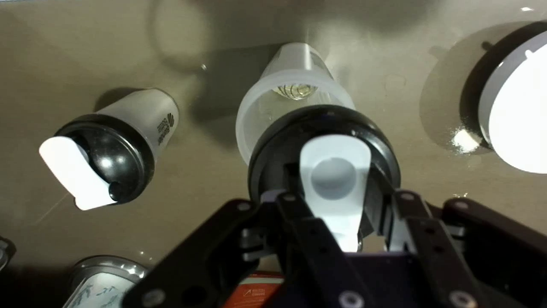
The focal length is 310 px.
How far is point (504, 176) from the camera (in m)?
0.453
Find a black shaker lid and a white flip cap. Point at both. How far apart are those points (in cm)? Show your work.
Black shaker lid: at (114, 146), depth ≈ 28.8 cm
White flip cap: at (63, 155), depth ≈ 26.7 cm
Difference in the image plane ≈ 3.3 cm
Depth difference = 28.8 − 26.7 = 2.1 cm
Total distance = √(difference in the image plane² + depth difference²) = √(3.3² + 2.1²) = 3.9 cm
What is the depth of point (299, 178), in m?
0.150
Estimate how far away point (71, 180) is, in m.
0.279
